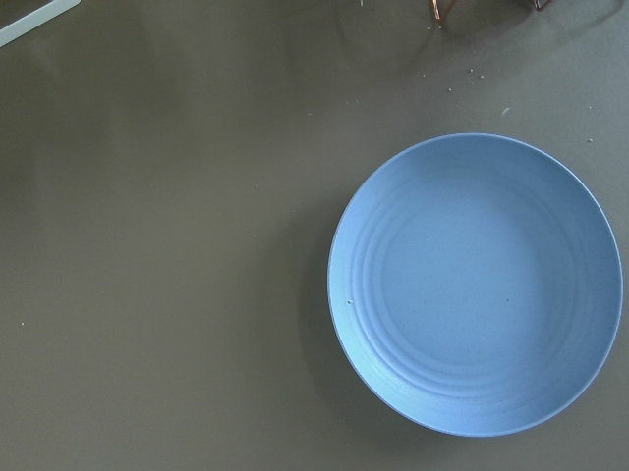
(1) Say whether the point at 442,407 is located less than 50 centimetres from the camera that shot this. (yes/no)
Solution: yes
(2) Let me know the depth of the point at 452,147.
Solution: 35.4 centimetres
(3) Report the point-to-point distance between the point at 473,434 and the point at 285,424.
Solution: 13.9 centimetres
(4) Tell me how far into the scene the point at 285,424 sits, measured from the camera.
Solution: 34.9 centimetres
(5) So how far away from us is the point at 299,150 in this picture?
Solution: 36.6 centimetres
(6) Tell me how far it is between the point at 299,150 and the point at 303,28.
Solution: 10.1 centimetres
